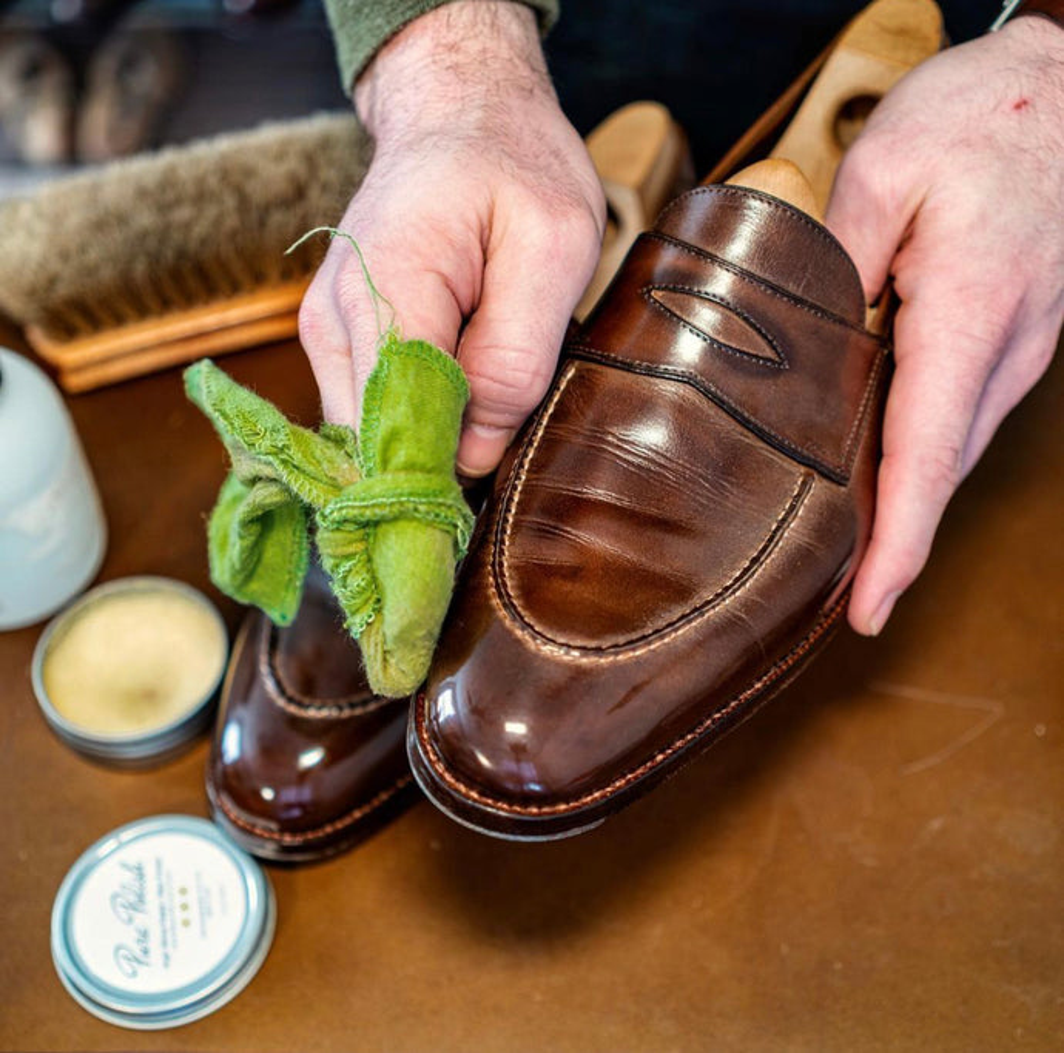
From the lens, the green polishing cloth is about 52.6 centimeters away.
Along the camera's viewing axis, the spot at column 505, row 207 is 61.3 centimeters out.
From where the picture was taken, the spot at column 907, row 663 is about 75.8 centimeters away.
